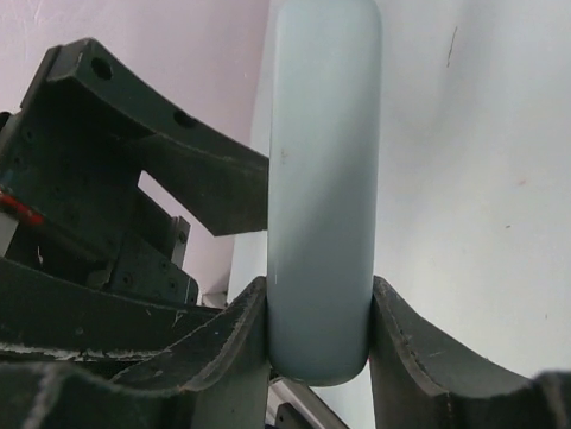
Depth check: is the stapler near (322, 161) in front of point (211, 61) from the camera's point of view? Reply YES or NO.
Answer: YES
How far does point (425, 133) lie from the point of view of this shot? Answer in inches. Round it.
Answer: About 13 inches.
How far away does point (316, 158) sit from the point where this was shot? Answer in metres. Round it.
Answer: About 0.12 metres.
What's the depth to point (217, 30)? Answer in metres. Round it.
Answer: The camera is 0.51 metres from point (217, 30).
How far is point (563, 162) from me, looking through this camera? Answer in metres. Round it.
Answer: That's 0.24 metres.
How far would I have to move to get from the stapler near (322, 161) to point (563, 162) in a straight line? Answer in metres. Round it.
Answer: It's about 0.19 metres.
